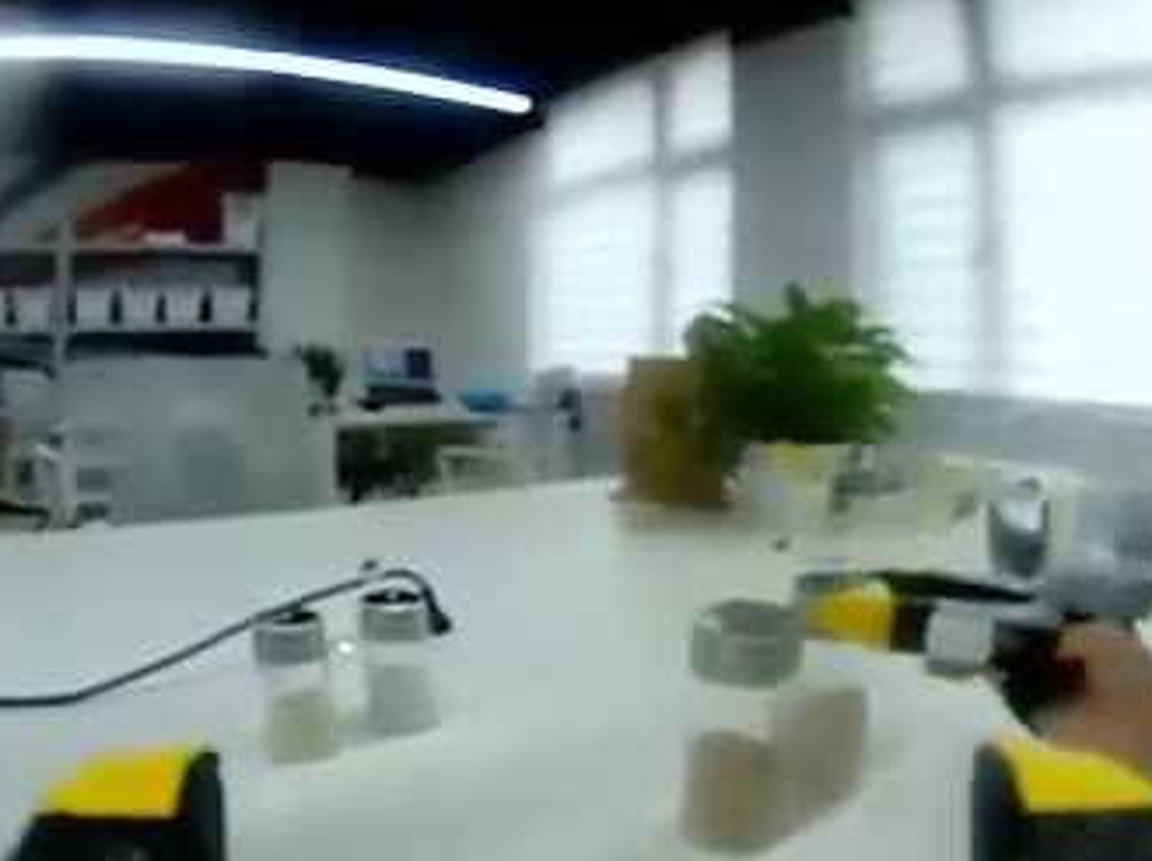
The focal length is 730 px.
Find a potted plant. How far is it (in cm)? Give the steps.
Position in the image: (803, 390)
Edges: (719, 464), (853, 302)
Apparent size = sqrt((853 - 719)^2 + (464 - 302)^2) = 210 px
True size: about 32.5 cm
Depth = focal length * true size / apparent size = 730 * 32.5 / 210 = 113.0 cm
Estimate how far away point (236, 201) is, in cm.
452.8
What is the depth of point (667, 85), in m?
3.565
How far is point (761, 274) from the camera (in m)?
3.135
